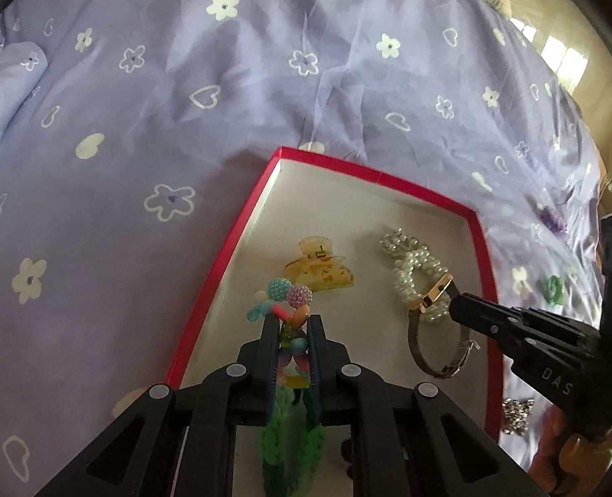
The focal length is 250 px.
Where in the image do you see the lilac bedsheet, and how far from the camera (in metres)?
(262, 91), 0.254 metres

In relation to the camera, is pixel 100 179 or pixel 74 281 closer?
pixel 74 281

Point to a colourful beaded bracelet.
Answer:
[287, 304]

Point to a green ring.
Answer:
(553, 289)

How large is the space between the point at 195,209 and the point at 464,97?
47.5cm

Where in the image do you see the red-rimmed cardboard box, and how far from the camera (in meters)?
(484, 275), 0.186 meters

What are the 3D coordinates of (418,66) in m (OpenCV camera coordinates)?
(0.186, -0.296, 0.302)

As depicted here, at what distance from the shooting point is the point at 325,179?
231 mm

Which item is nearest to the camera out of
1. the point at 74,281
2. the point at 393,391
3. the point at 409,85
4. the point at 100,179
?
the point at 393,391

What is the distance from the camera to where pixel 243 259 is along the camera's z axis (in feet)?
0.566

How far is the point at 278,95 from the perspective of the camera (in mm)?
260

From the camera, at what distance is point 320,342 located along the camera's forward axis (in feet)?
0.323

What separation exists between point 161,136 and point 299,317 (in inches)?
8.76

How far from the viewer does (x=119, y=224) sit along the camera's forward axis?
6.05 inches

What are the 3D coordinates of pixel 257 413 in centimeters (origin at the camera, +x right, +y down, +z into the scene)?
(-1.4, 4.9, 6.3)

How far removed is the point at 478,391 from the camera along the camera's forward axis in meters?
0.137

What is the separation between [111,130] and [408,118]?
373 mm

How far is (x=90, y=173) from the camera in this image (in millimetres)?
165

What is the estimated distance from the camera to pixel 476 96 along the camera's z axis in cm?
33.0

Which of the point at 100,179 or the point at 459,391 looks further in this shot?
the point at 100,179

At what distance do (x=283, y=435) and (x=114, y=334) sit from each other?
117mm
